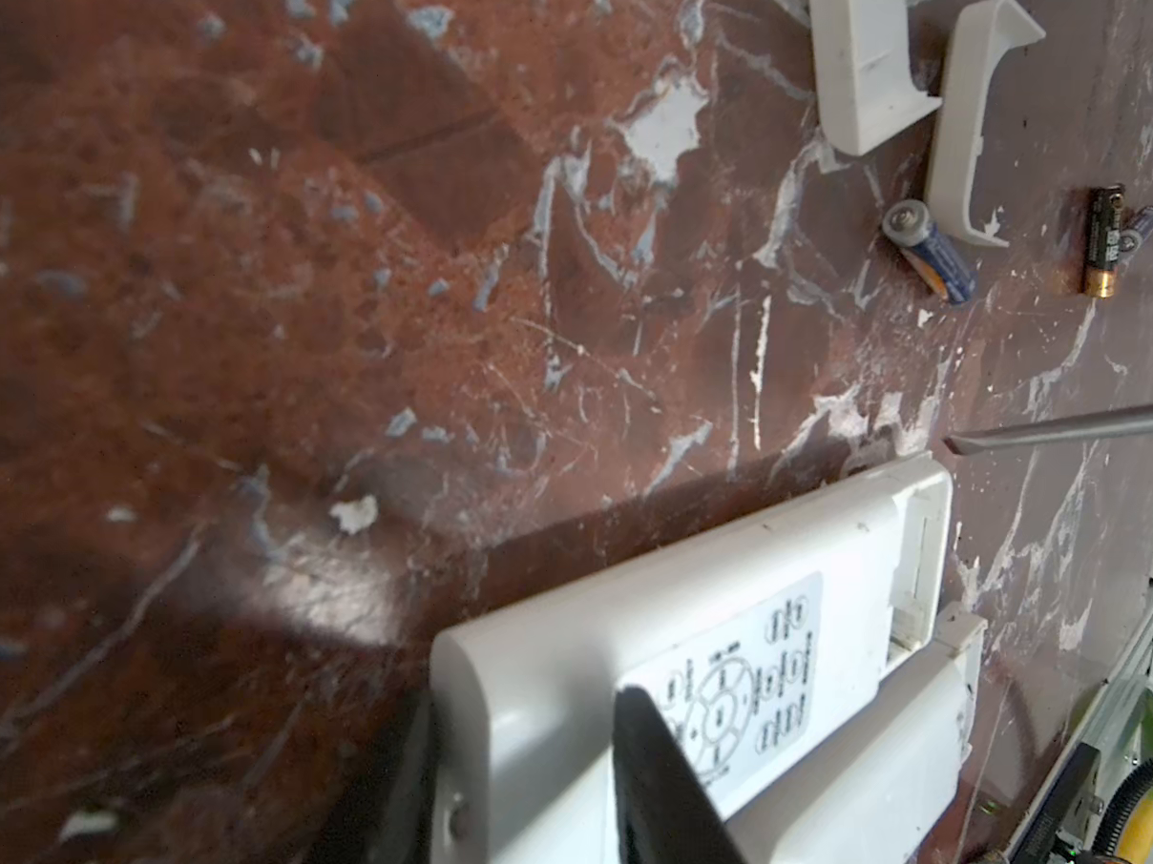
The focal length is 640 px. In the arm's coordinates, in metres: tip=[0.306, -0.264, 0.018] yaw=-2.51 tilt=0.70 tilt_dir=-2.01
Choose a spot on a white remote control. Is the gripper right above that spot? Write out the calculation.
White remote control: at (700, 631)
Where the gripper would land: (517, 731)
Gap right in the image ≈ 0.033 m
Gap up in the image ≈ 0.006 m
Image right, in the arm's axes = (cos(yaw), sin(yaw)) = (cos(-2.51), sin(-2.51)) = (-0.807, -0.590)
Image up, in the arm's axes = (-sin(yaw), cos(yaw)) = (0.590, -0.807)
Move = gap right * image right + gap up * image up = 0.033 * (-0.807, -0.590) + 0.006 * (0.590, -0.807) = (-0.023, -0.024) m
Goal = tip + move = (0.306, -0.264) + (-0.023, -0.024) = (0.283, -0.288) m
Distance to move = sqrt((-0.023)^2 + (-0.024)^2) = 0.033 m
Lined up (within 0.02 m)? 0.033 >= 0.02, so no
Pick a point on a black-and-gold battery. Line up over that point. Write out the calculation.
Black-and-gold battery: at (1103, 240)
Where the gripper would land: (517, 731)
Gap right in the image ≈ 0.301 m
Gap up in the image ≈ 0.069 m
Image right, in the arm's axes = (cos(yaw), sin(yaw)) = (cos(-2.51), sin(-2.51)) = (-0.807, -0.590)
Image up, in the arm's axes = (-sin(yaw), cos(yaw)) = (0.590, -0.807)
Move = gap right * image right + gap up * image up = 0.301 * (-0.807, -0.590) + 0.069 * (0.590, -0.807) = (-0.202, -0.233) m
Goal = tip + move = (0.306, -0.264) + (-0.202, -0.233) = (0.104, -0.497) m
Distance to move = sqrt((-0.202)^2 + (-0.233)^2) = 0.308 m
Lined up before moving (within 0.02 m)? 0.308 >= 0.02, so no
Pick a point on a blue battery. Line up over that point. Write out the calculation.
Blue battery: at (934, 251)
Where the gripper would land: (517, 731)
Gap right in the image ≈ 0.133 m
Gap up in the image ≈ 0.065 m
Image right, in the arm's axes = (cos(yaw), sin(yaw)) = (cos(-2.51), sin(-2.51)) = (-0.807, -0.590)
Image up, in the arm's axes = (-sin(yaw), cos(yaw)) = (0.590, -0.807)
Move = gap right * image right + gap up * image up = 0.133 * (-0.807, -0.590) + 0.065 * (0.590, -0.807) = (-0.069, -0.131) m
Goal = tip + move = (0.306, -0.264) + (-0.069, -0.131) = (0.237, -0.395) m
Distance to move = sqrt((-0.069)^2 + (-0.131)^2) = 0.148 m
Lined up before moving (within 0.02 m)? 0.148 >= 0.02, so no
